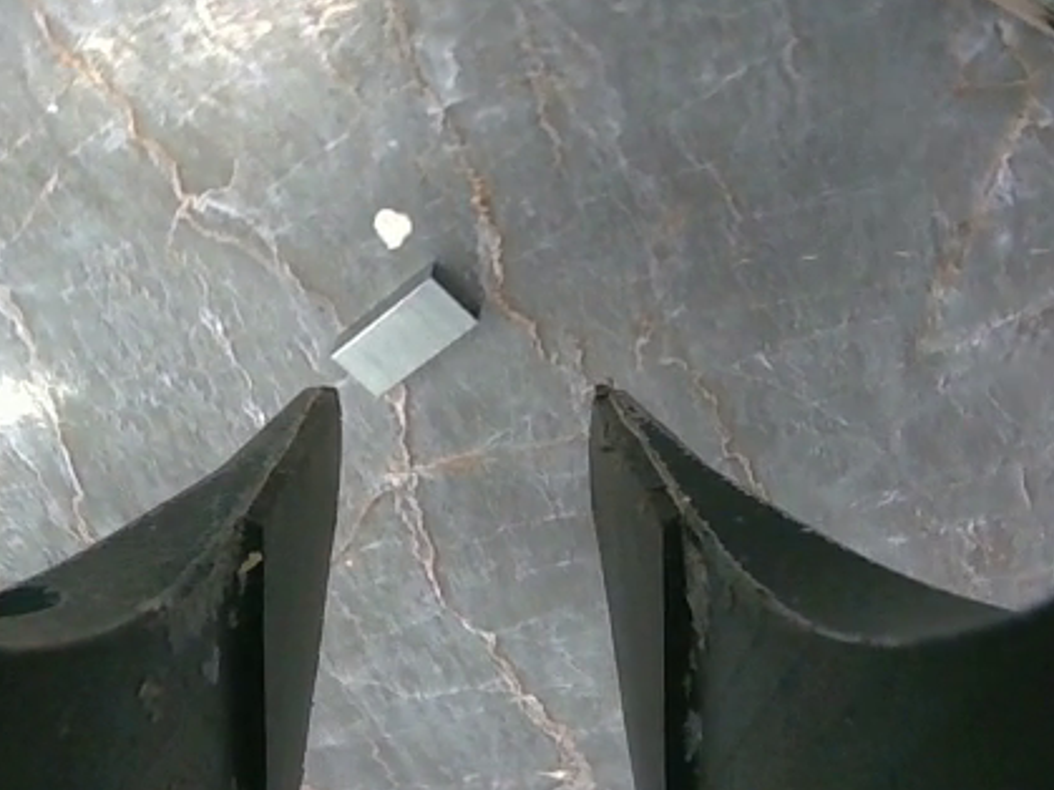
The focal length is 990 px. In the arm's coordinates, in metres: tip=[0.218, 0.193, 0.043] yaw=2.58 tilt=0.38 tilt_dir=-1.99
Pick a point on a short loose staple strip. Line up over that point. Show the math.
Short loose staple strip: at (406, 325)
Spot straight below the gripper: (472, 303)
Error right in the image: about -0.012 m
Error up in the image: about -0.003 m
Image right, in the arm's axes = (cos(yaw), sin(yaw)) = (cos(2.58), sin(2.58)) = (-0.846, 0.533)
Image up, in the arm's axes = (-sin(yaw), cos(yaw)) = (-0.533, -0.846)
Move = error right * image right + error up * image up = -0.012 * (-0.846, 0.533) + (-0.003) * (-0.533, -0.846) = (0.012, -0.004) m
Goal = tip + move = (0.218, 0.193) + (0.012, -0.004) = (0.230, 0.189) m
Length of the move = sqrt(0.012^2 + (-0.004)^2) = 0.013 m
Already lined up (within 0.02 m)? 0.013 < 0.02, so yes
